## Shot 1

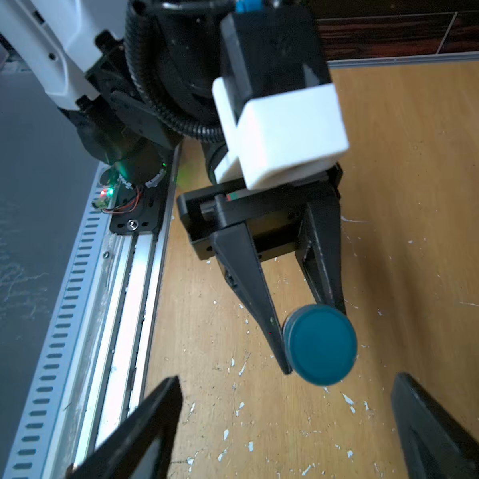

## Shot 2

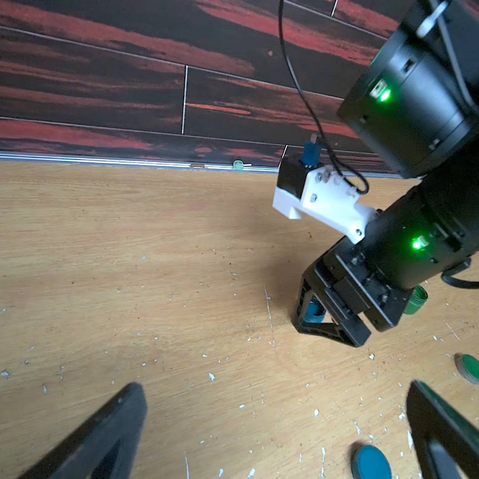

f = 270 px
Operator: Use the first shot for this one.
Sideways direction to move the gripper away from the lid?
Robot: Left.
